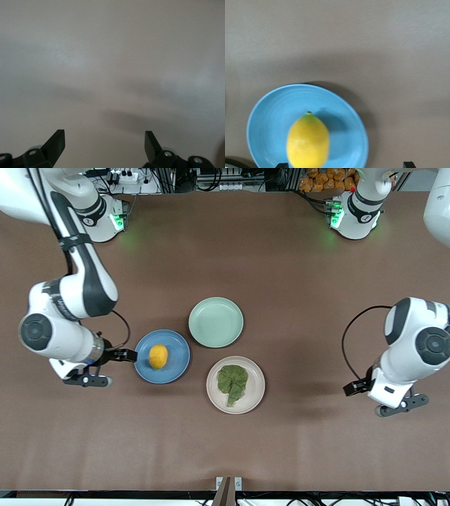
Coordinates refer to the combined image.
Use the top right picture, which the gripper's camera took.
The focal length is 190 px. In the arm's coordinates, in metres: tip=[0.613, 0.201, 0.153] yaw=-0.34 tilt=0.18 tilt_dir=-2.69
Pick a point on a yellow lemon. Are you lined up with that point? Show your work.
Yellow lemon: pixel (308, 142)
Going straight down, the gripper lands at: (363, 108)
Error right in the picture ≈ -0.072 m
Error up in the picture ≈ -0.032 m
Picture right, in the arm's axes = (cos(yaw), sin(yaw)) = (cos(-0.34), sin(-0.34)) = (0.943, -0.333)
Picture up, in the arm's axes = (-sin(yaw), cos(yaw)) = (0.333, 0.943)
Move = error right × picture right + error up × picture up = -0.072 × (0.943, -0.333) + (-0.032) × (0.333, 0.943) = (-0.079, -0.006) m
Goal = tip + move = (0.613, 0.201) + (-0.079, -0.006) = (0.534, 0.195) m
Distance to move = √((-0.079)² + (-0.006)²) = 0.079 m
Lined up (within 0.02 m)? 0.079 ≥ 0.02, so no
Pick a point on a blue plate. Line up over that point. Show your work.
Blue plate: pixel (349, 148)
Going straight down, the gripper lands at: (363, 108)
Error right in the picture ≈ -0.023 m
Error up in the picture ≈ -0.067 m
Picture right, in the arm's axes = (cos(yaw), sin(yaw)) = (cos(-0.34), sin(-0.34)) = (0.943, -0.333)
Picture up, in the arm's axes = (-sin(yaw), cos(yaw)) = (0.333, 0.943)
Move = error right × picture right + error up × picture up = -0.023 × (0.943, -0.333) + (-0.067) × (0.333, 0.943) = (-0.044, -0.056) m
Goal = tip + move = (0.613, 0.201) + (-0.044, -0.056) = (0.569, 0.145) m
Distance to move = √((-0.044)² + (-0.056)²) = 0.071 m
Lined up already (within 0.02 m)? 0.071 ≥ 0.02, so no
